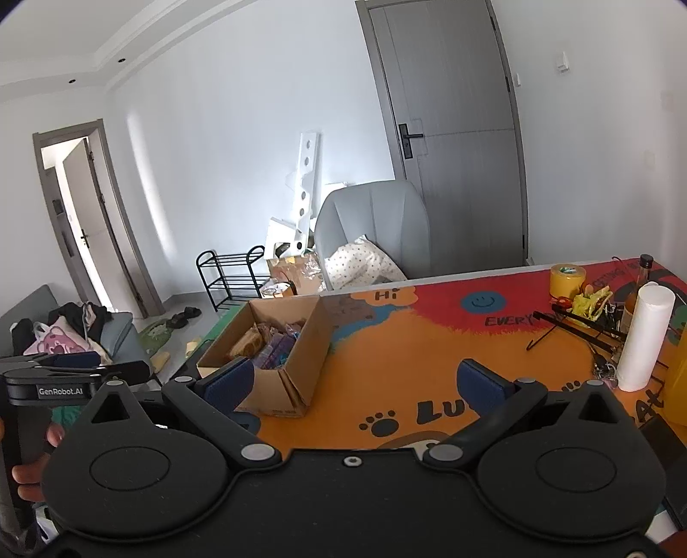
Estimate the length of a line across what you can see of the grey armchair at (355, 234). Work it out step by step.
Real span ≈ 45.0 cm
Opposite edges: (314, 240), (428, 226)
Apparent span = √((428 − 314)² + (240 − 226)²) = 115 px
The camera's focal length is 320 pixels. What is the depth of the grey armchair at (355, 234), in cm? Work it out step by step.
Distance = focal length × real span / apparent span = 320 × 45.0 / 115 = 125.2 cm
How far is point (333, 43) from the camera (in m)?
1.676
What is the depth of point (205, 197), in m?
2.355
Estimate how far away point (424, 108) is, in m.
1.778
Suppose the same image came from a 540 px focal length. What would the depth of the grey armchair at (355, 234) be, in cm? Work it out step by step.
Distance = focal length × real span / apparent span = 540 × 45.0 / 115 = 211.3 cm
